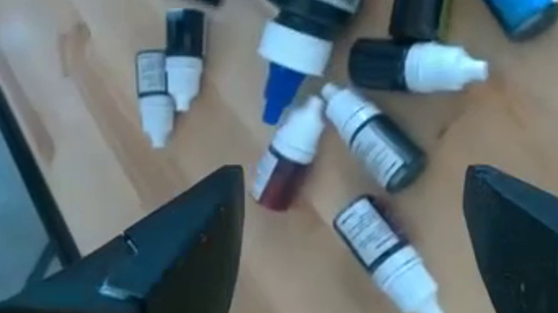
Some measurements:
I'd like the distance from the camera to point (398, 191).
Around 19.3 cm.
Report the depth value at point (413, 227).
It's about 19.3 cm away.
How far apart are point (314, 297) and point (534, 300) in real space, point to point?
approx 14.6 cm
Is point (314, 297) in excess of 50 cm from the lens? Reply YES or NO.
NO
